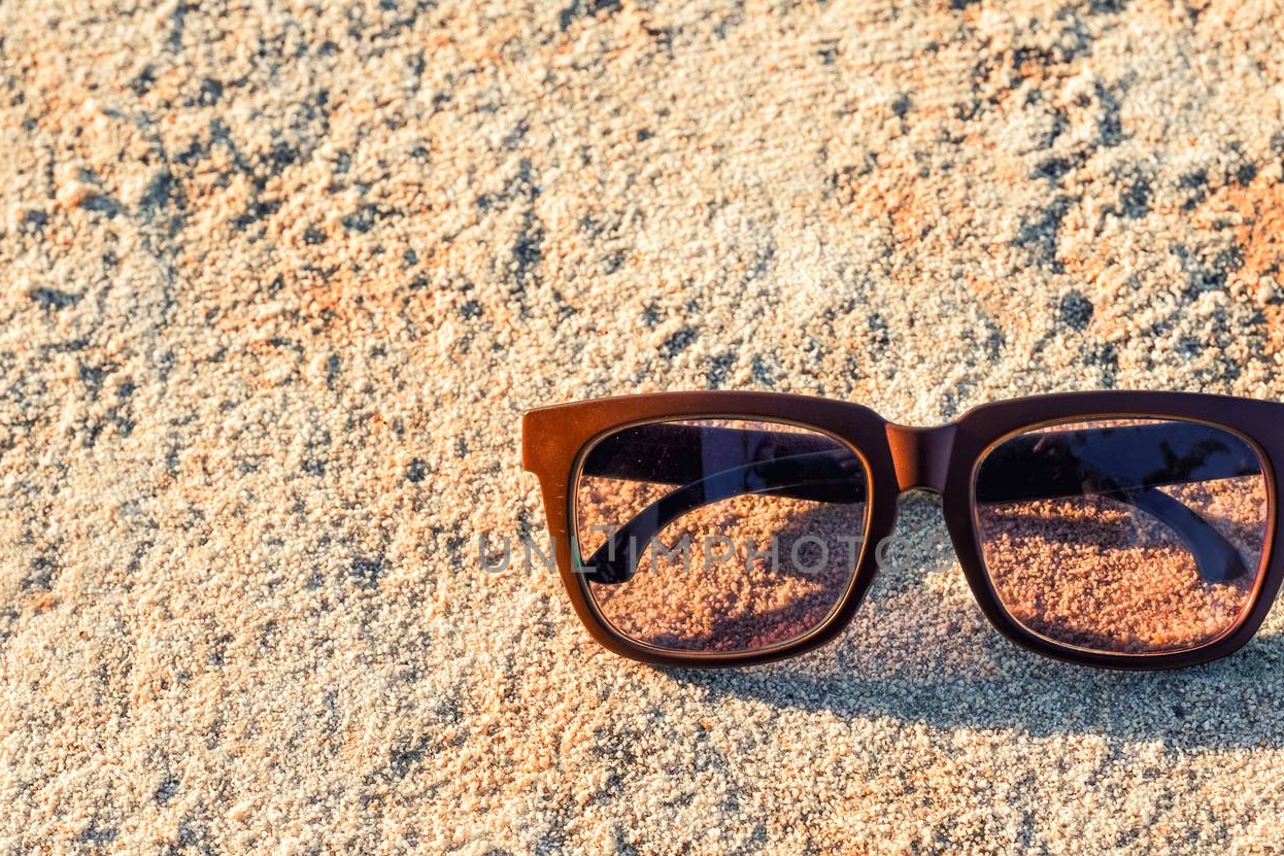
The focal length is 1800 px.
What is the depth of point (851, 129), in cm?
36.7
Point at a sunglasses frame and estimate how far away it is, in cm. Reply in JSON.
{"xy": [945, 477], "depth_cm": 32.7}
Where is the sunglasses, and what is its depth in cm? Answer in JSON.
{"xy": [1005, 485], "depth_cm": 33.1}
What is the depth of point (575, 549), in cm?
32.9
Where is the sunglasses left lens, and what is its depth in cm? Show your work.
Position in the image: (719, 531)
Opposite edges: (577, 538), (865, 524)
Apparent span = sqrt((865 - 577)**2 + (538 - 524)**2) = 288 px
Real span ~ 5.3 cm
Distance = focal length * real span / apparent span = 1800 * 5.3 / 288 = 33.1 cm
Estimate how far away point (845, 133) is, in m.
0.367
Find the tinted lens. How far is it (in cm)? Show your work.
Position in the image: (1123, 531)
Opposite edges: (978, 527), (1264, 538)
Apparent span = sqrt((1264 - 978)**2 + (538 - 527)**2) = 286 px
Real span ~ 5.3 cm
Distance = focal length * real span / apparent span = 1800 * 5.3 / 286 = 33.4 cm
